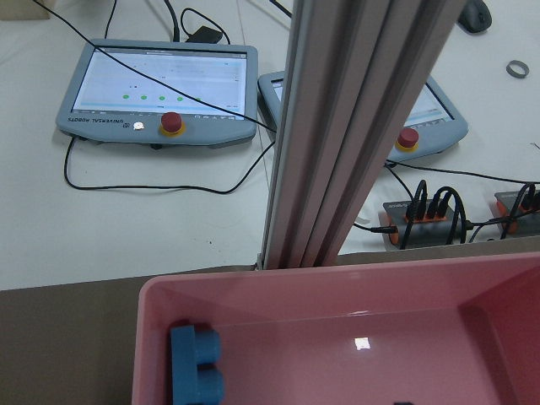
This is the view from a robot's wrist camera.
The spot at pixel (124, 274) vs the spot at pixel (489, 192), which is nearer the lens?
the spot at pixel (124, 274)
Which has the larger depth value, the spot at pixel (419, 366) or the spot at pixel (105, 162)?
the spot at pixel (105, 162)
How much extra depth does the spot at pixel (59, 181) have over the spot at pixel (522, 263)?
251 millimetres
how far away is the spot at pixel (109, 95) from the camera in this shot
623 millimetres
